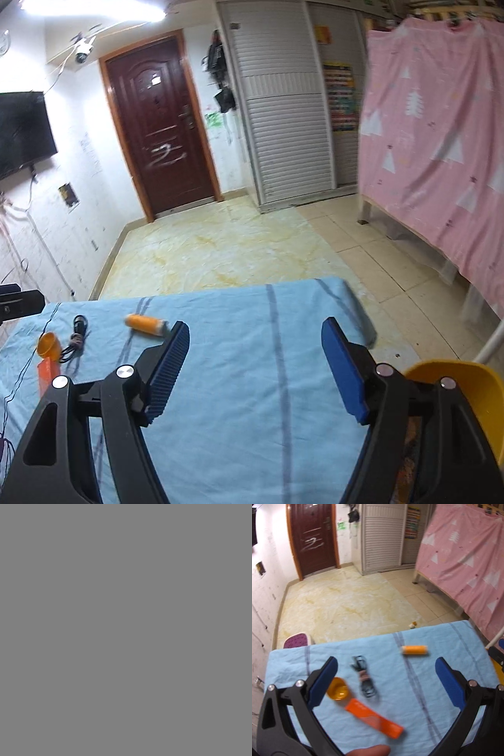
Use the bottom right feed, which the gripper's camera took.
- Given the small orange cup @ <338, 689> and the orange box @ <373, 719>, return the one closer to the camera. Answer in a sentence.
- Weighing the small orange cup @ <338, 689> against the orange box @ <373, 719> for camera distance, the nearer is the orange box.
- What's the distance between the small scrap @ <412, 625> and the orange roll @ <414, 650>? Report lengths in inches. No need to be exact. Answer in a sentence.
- The orange roll @ <414, 650> lies at a distance from the small scrap @ <412, 625> of about 43 in.
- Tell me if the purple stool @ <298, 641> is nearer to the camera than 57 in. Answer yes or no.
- yes
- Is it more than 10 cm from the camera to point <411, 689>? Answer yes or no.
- yes
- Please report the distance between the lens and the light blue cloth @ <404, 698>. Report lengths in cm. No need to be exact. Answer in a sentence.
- Measured from the camera, the light blue cloth @ <404, 698> is 18 cm away.
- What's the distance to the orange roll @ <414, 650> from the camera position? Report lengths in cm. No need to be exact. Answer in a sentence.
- From where the picture was taken, the orange roll @ <414, 650> is about 23 cm away.
